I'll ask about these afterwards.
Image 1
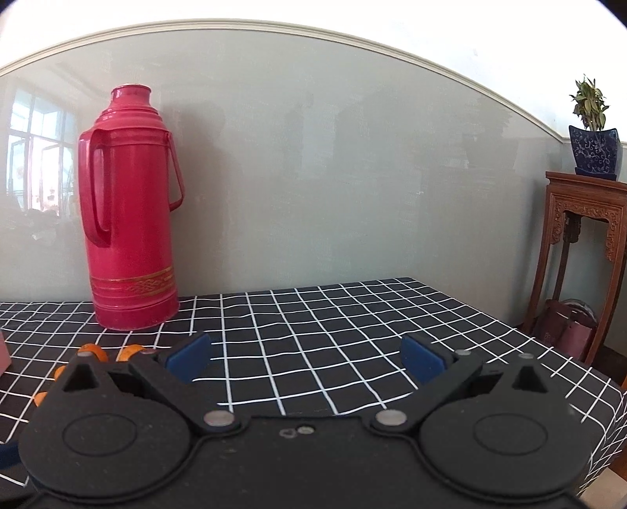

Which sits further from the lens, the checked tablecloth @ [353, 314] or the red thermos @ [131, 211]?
checked tablecloth

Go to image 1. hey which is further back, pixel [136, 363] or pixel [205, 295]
pixel [205, 295]

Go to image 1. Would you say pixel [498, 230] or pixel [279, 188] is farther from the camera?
pixel [498, 230]

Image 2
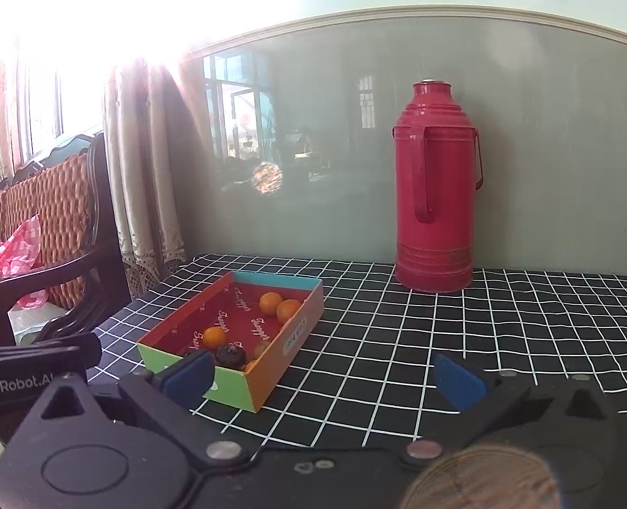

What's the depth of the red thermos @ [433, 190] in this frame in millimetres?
496

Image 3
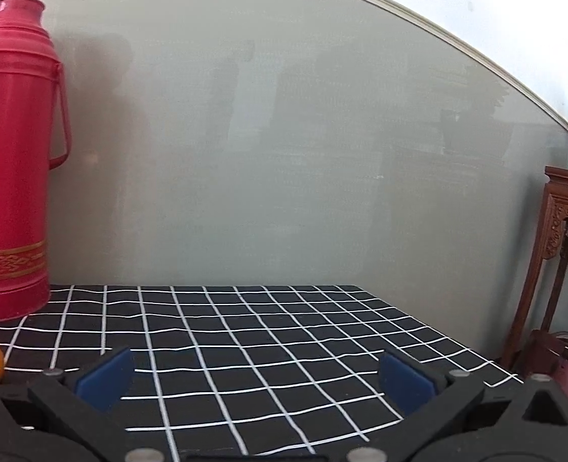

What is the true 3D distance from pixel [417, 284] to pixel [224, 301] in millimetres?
441

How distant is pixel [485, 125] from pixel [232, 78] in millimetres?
603

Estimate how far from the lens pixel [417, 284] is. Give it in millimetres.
740

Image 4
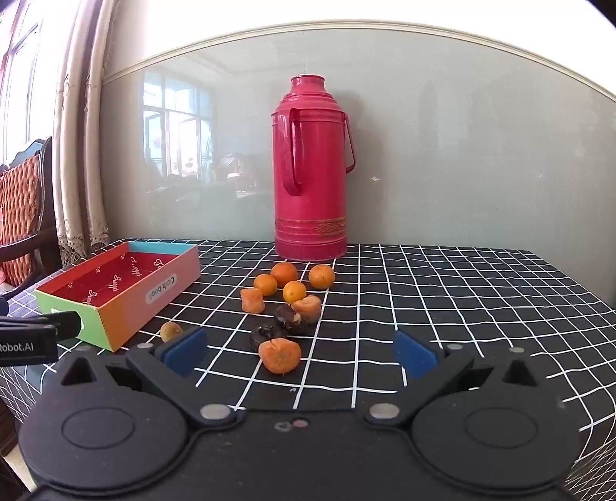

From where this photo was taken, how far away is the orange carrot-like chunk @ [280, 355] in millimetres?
237

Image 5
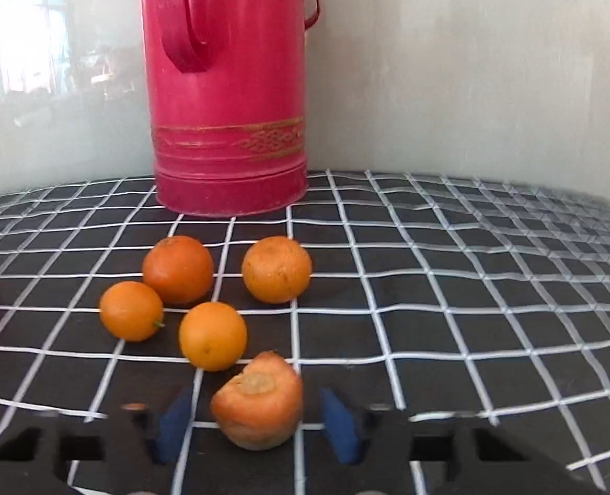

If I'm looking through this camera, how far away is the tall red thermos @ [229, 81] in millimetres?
270

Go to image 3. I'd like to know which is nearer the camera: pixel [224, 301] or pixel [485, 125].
pixel [224, 301]

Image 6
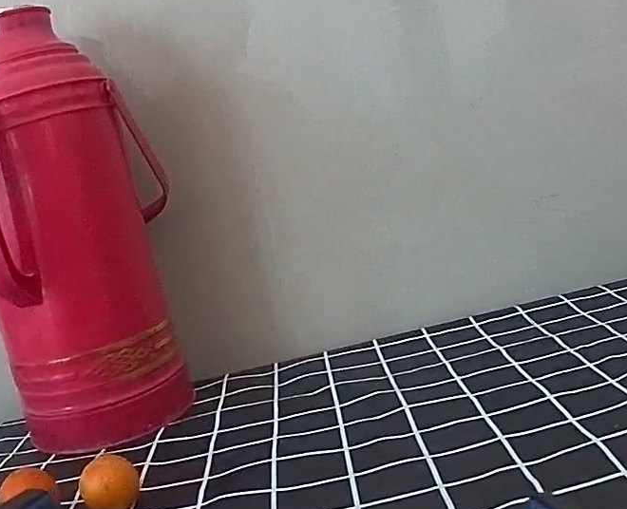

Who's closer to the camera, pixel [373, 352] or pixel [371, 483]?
pixel [371, 483]

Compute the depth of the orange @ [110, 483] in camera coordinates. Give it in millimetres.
388

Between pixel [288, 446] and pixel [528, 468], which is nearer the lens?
pixel [528, 468]

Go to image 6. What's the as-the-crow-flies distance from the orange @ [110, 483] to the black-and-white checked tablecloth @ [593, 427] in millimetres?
284

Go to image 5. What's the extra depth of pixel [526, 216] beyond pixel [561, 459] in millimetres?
237

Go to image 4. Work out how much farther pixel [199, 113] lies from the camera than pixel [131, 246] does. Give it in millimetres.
148

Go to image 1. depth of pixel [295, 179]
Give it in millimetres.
525

